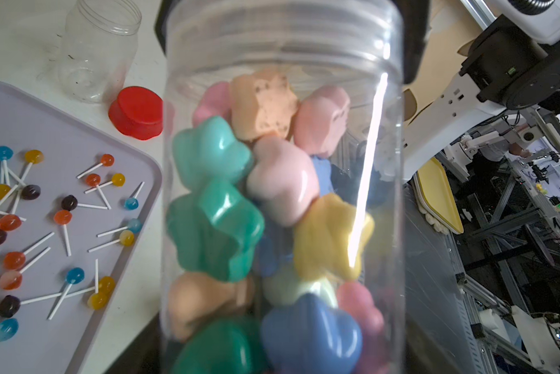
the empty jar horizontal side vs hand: left
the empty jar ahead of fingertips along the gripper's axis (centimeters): 26.6
